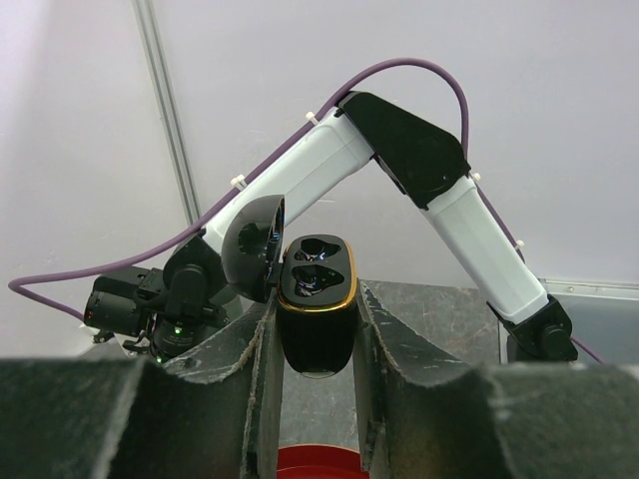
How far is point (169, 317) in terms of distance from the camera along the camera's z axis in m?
0.388

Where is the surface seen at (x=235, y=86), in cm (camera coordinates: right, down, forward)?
(-19.4, -33.4, 84.0)

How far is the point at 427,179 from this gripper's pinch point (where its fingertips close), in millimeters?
241

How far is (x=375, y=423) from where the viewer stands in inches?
3.09

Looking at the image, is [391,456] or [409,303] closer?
[391,456]

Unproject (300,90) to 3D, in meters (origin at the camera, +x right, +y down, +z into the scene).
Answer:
(-0.051, -0.307, 0.794)

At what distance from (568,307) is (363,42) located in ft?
2.007

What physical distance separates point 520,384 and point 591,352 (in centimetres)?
60.8

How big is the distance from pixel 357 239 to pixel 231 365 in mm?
803

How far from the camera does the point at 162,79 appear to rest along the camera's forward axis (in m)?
0.876

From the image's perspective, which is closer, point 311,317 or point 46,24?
point 311,317

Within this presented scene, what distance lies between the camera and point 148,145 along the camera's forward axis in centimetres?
87.4

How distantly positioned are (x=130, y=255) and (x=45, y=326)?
21.3cm

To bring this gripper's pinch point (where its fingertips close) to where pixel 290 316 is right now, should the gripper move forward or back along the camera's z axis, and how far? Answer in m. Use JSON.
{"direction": "back", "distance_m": 0.035}

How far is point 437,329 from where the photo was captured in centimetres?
66.9

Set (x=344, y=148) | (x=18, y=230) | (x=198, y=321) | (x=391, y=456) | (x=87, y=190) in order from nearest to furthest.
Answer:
(x=391, y=456) → (x=344, y=148) → (x=198, y=321) → (x=18, y=230) → (x=87, y=190)

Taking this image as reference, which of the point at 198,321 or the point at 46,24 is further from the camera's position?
the point at 46,24

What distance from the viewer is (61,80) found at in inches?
27.11

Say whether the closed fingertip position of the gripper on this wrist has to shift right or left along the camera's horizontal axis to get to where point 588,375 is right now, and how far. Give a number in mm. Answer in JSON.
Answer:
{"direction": "right", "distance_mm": 24}

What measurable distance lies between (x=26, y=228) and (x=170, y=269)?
1.439ft

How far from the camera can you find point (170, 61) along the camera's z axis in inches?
34.16

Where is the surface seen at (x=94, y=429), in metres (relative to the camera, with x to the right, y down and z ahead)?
(-0.018, 0.014, 0.030)

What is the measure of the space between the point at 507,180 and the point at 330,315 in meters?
0.714

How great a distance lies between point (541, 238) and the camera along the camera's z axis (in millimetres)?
745

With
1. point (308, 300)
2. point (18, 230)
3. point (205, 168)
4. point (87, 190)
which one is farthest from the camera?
point (205, 168)

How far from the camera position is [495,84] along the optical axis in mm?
673

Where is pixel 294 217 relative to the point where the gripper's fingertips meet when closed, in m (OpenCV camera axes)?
(-0.029, -0.042, 0.230)
